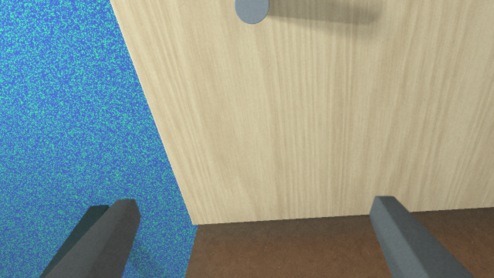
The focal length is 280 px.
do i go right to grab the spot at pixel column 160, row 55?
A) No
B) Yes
A)
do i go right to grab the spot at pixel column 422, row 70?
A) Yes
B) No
A)
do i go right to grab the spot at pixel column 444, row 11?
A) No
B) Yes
B)
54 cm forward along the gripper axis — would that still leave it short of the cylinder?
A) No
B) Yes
A)
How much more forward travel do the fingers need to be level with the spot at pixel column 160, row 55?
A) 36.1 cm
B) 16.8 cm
A)
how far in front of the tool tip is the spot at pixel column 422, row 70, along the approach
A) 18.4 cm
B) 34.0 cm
B)
